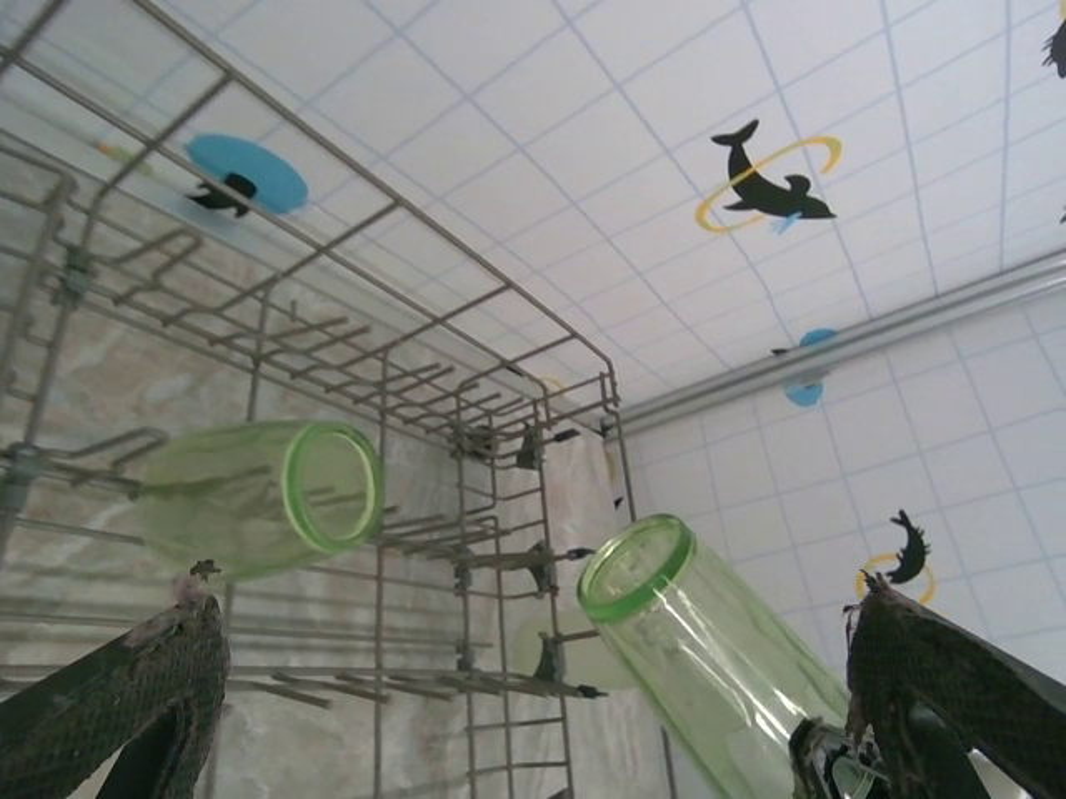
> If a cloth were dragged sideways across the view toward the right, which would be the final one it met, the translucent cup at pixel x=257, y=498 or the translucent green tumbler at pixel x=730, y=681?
the translucent green tumbler
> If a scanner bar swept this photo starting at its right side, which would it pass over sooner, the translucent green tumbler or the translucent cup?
the translucent green tumbler
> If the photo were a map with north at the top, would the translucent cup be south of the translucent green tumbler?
no
